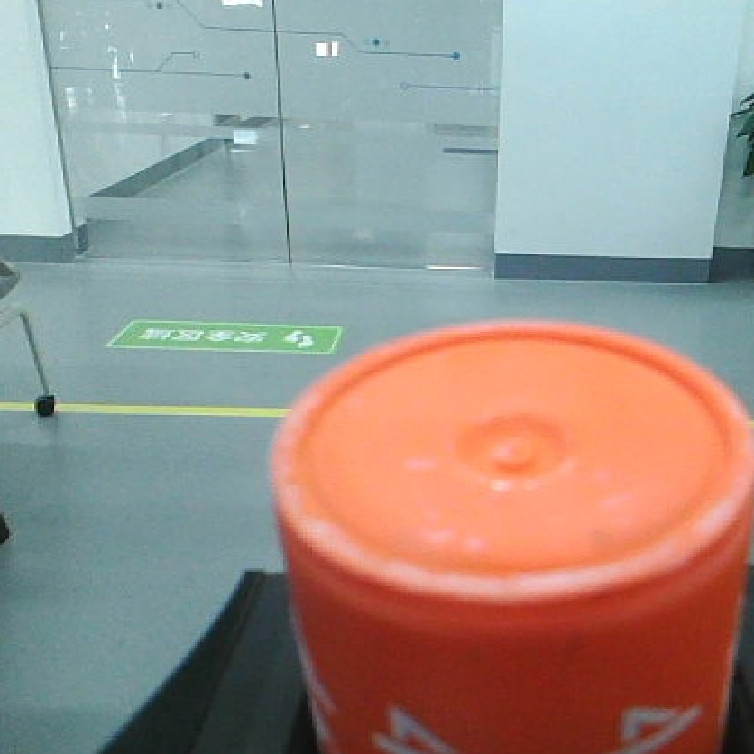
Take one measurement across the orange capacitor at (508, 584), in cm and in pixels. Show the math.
Physical size ≈ 3.9 cm
Opposite edges: (287, 584), (745, 584)
Size in the image = 745 − 287 = 458 px
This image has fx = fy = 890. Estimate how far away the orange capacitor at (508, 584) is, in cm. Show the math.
Distance from the camera = focal length × physical size ÷ size in the image = 890 × 3.9 ÷ 458 = 7.6 cm
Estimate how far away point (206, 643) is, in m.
0.090
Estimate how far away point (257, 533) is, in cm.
202.7
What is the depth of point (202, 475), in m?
2.266
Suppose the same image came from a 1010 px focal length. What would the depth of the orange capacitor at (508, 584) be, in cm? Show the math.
Distance from the camera = focal length × physical size ÷ size in the image = 1010 × 3.9 ÷ 458 = 8.6 cm
